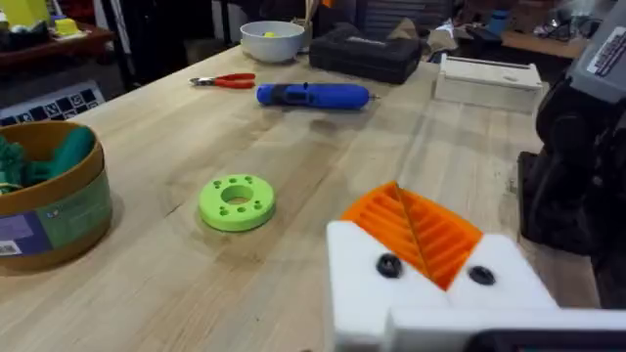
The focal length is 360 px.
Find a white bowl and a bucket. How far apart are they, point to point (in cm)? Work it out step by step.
White bowl: at (272, 49), depth ≈ 81.6 cm
Bucket: at (55, 213), depth ≈ 31.9 cm
Gap in the image plane ≈ 35.8 cm
Depth gap = 81.6 - 31.9 = 49.7 cm
Total distance = √(gap in the image plane² + depth gap²) = √(35.8² + 49.7²) = 61.3 cm
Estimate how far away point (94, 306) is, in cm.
31.9
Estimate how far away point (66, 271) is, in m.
0.349
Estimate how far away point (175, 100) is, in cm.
68.0
